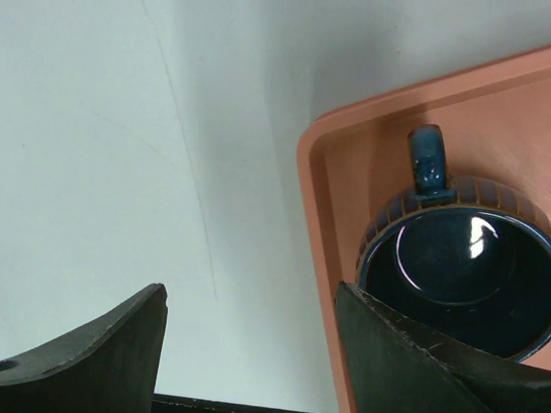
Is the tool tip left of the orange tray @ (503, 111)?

yes

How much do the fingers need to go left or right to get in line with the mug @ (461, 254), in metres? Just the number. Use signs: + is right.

+0.109

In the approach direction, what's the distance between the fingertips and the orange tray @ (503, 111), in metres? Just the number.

0.090

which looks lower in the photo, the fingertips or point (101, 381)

point (101, 381)

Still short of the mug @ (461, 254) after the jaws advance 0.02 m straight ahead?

yes

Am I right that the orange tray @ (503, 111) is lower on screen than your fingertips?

no

